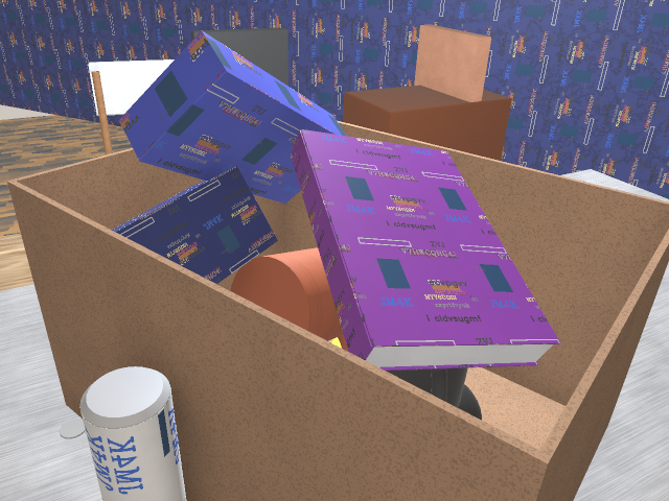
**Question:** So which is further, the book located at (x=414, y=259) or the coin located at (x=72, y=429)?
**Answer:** The coin

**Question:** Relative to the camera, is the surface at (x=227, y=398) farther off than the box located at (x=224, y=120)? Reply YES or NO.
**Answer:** NO

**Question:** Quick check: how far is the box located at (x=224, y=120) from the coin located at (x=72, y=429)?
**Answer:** ~30.4 cm

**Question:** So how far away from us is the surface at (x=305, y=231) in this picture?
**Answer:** ~66.4 cm

